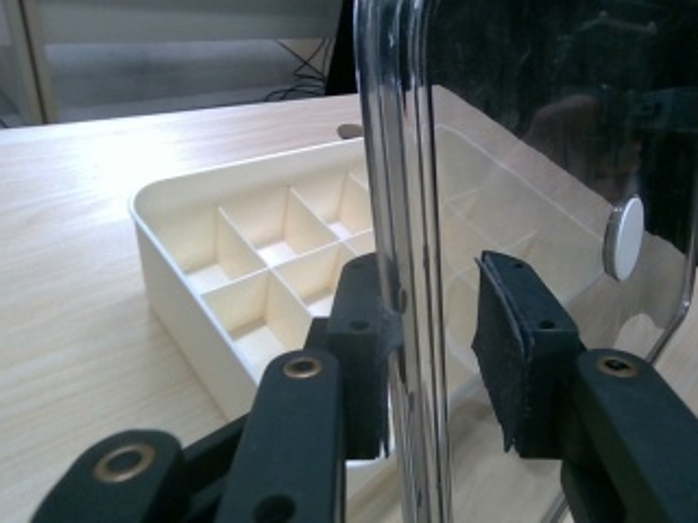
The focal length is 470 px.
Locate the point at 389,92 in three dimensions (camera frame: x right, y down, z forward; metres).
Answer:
(0.007, -0.027, 0.075)

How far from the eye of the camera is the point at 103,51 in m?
1.60

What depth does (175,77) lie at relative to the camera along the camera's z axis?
66.88 inches

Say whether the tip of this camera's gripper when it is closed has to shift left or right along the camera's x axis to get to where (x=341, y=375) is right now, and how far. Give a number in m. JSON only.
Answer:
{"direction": "left", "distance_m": 0.021}

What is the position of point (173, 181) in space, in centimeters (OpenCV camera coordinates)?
(-10.1, -4.6, 28.1)

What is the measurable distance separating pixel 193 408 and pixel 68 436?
0.06 metres

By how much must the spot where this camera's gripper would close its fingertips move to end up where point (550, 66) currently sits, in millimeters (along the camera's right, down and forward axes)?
(60, -83, 68)

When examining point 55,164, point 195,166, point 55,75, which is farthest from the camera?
point 55,75

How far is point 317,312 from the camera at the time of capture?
0.32m

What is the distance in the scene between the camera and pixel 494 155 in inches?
6.34

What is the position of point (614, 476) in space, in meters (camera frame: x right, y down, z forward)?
(0.032, 0.026, 0.055)

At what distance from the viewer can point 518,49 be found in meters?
0.16

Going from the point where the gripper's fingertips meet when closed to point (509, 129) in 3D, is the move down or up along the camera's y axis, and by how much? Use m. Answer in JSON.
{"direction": "up", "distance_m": 0.054}

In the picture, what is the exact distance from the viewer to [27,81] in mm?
1314

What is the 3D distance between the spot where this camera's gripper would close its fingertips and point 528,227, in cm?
8.9

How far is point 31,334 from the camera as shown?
275 millimetres

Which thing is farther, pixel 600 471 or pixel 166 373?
pixel 166 373

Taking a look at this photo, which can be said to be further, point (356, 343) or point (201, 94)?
point (201, 94)

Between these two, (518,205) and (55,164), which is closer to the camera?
(518,205)

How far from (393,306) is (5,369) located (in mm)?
260

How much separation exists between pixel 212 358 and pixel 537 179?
17.3cm

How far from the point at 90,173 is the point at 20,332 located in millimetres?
151

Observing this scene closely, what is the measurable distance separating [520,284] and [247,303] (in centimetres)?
22.5

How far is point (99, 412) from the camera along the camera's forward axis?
252 mm

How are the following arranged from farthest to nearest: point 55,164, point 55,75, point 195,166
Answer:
point 55,75, point 195,166, point 55,164

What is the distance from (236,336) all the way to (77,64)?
1641 millimetres

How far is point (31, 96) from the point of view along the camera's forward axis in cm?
134.5
